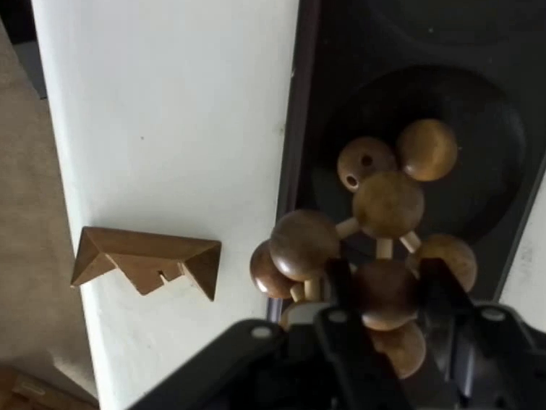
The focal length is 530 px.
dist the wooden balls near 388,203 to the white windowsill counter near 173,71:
0.103 m
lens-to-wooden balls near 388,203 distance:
0.170 m
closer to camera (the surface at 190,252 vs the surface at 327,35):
the surface at 327,35
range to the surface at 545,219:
0.240 m
